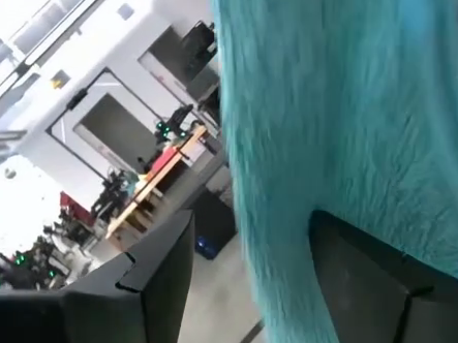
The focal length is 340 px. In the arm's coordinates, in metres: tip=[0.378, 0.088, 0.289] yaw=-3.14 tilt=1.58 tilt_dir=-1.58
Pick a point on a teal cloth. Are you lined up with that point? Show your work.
Teal cloth: pixel (349, 133)
Spot straight below the gripper: (256, 226)
Error right in the image: about 0.040 m
Error up in the image: about -0.003 m
Image right, in the arm's axes = (cos(yaw), sin(yaw)) = (cos(-3.14), sin(-3.14)) = (-1.000, -0.002)
Image up, in the arm's axes = (-sin(yaw), cos(yaw)) = (0.002, -1.000)
Move = error right * image right + error up * image up = 0.040 * (-1.000, -0.002) + (-0.003) * (0.002, -1.000) = (-0.040, 0.003) m
Target = tip + move = (0.378, 0.088) + (-0.040, 0.003) = (0.338, 0.091) m
Length of the move = sqrt((-0.040)^2 + 0.003^2) = 0.040 m
Lined up (within 0.02 m)? 0.040 >= 0.02, so no
